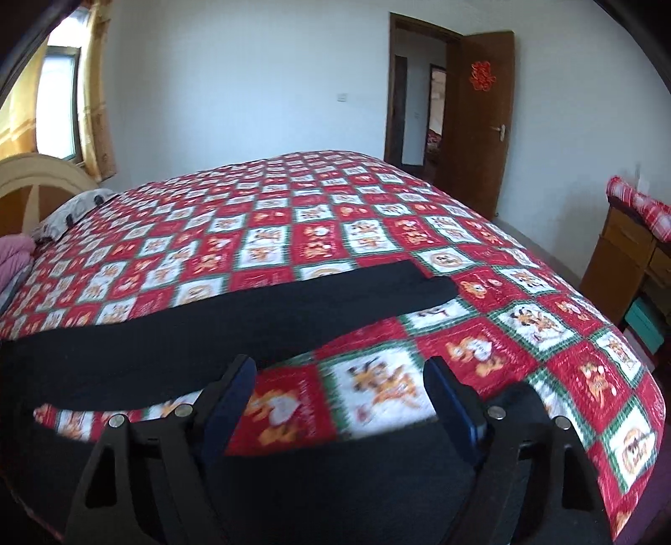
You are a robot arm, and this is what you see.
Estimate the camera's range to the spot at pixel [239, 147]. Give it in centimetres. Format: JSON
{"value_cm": 188.7}
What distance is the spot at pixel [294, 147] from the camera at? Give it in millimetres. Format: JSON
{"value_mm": 2027}
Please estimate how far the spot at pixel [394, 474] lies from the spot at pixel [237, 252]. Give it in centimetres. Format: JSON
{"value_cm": 40.7}
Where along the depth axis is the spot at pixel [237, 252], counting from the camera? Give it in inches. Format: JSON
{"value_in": 16.8}
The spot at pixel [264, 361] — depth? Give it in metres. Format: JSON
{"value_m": 0.235}
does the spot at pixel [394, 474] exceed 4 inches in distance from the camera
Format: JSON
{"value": true}
